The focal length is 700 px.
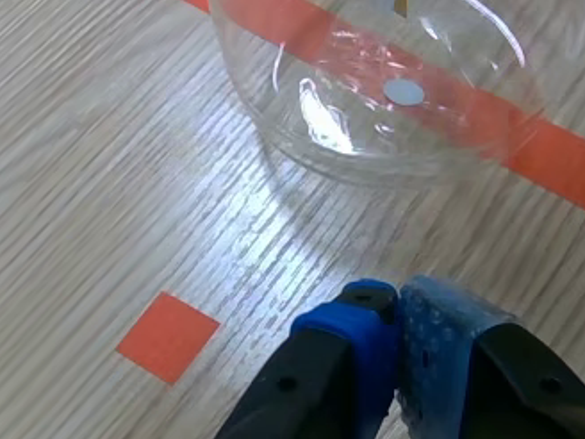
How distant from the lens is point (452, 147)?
0.195 m

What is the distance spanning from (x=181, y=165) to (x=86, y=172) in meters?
0.029

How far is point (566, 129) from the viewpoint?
0.631 ft

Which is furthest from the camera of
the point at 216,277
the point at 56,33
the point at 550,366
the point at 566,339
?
the point at 56,33

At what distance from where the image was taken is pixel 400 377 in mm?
124

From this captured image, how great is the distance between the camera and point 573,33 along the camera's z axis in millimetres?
209

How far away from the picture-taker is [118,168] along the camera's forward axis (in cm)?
21.1

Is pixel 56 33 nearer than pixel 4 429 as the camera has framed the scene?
No

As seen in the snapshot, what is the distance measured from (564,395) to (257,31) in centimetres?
16.9

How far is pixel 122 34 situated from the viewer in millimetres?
239

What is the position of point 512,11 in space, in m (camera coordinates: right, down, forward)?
(0.068, -0.064, 0.217)

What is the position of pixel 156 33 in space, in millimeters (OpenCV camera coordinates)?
(-44, -60, 237)

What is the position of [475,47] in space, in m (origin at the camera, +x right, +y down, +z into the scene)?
(0.055, -0.051, 0.212)

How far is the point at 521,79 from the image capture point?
203 millimetres

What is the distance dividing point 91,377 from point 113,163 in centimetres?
6.6

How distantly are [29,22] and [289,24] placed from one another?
0.299 feet

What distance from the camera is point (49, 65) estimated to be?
238 mm

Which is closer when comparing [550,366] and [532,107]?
[550,366]

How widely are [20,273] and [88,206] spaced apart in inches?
1.04

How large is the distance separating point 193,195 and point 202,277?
0.086 ft

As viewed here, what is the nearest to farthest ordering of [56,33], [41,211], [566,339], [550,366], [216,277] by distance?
[550,366], [566,339], [216,277], [41,211], [56,33]

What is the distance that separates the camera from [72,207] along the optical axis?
0.207 metres
